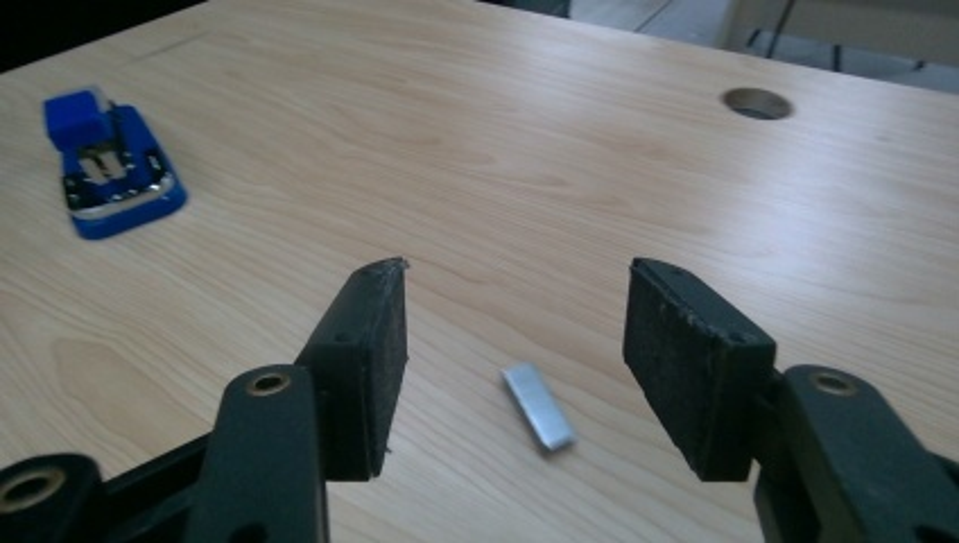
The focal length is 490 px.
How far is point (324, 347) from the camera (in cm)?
6.9
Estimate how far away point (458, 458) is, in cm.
18.2
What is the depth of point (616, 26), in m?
2.085
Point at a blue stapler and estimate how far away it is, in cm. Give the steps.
Pixel: (125, 191)
Opposite edges: (89, 90), (135, 225)
Size in pixels = sqrt((135 - 89)^2 + (225 - 90)^2) = 143 px
True size ≈ 7.6 cm
Depth = focal length * true size / size in pixels = 490 * 7.6 / 143 = 26.0 cm
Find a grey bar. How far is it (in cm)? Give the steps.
Pixel: (523, 378)
Opposite edges: (516, 364), (562, 447)
Size in pixels = sqrt((562 - 516)^2 + (447 - 364)^2) = 95 px
True size ≈ 3.7 cm
Depth = focal length * true size / size in pixels = 490 * 3.7 / 95 = 19.1 cm
